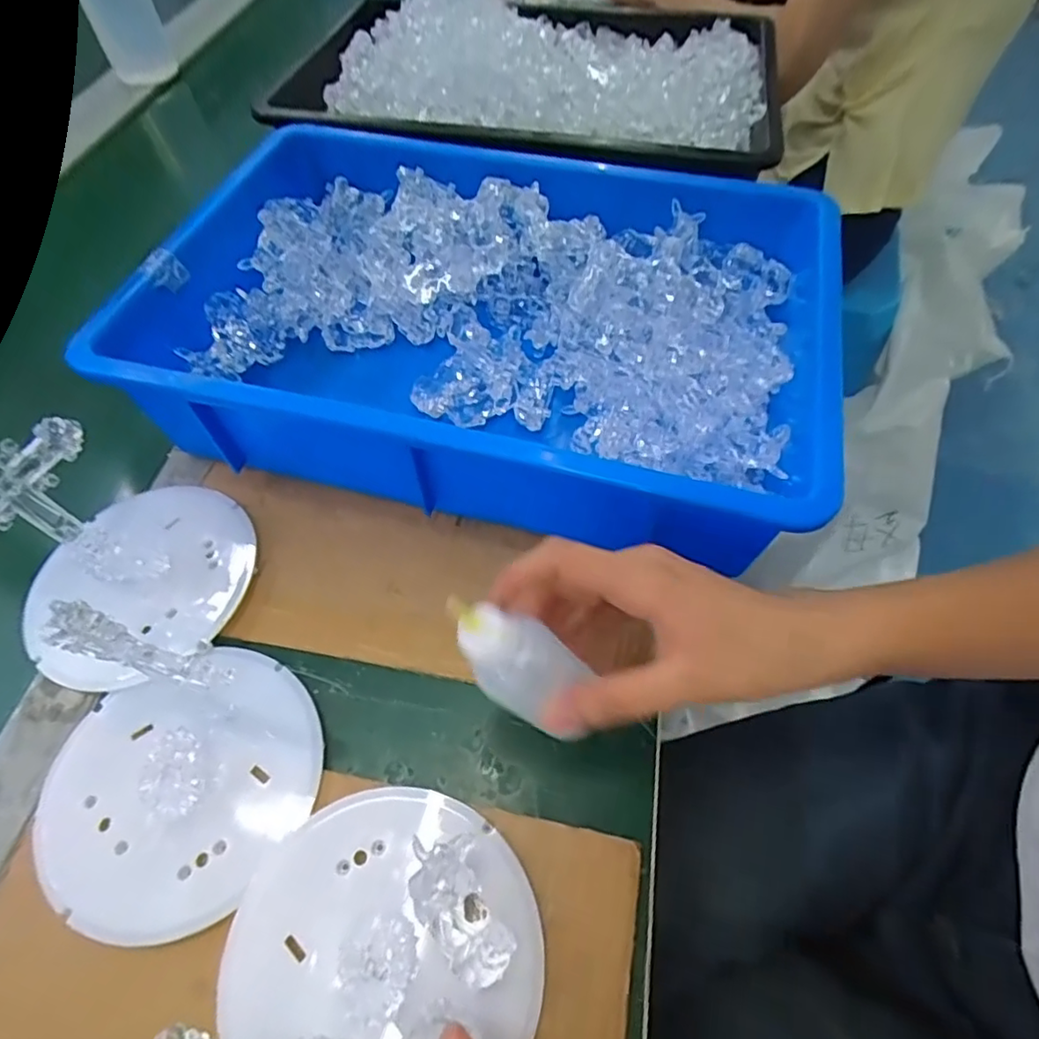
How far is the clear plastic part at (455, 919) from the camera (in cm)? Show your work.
Edge pixels: (440, 841), (482, 989)
Physical span ≈ 6.6 cm
Apparent span = √((482 − 440)² + (989 − 841)²) = 154 px
Focal length ≈ 600 px
Distance from the camera = focal length × physical span ÷ apparent span = 600 × 6.6 ÷ 154 = 25.7 cm
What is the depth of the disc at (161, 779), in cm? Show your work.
Edge pixels: (212, 648), (212, 926)
Physical span ≈ 13.4 cm
Apparent span = 926 − 648 = 278 px
Distance from the camera = focal length × physical span ÷ apparent span = 600 × 13.4 ÷ 278 = 28.9 cm
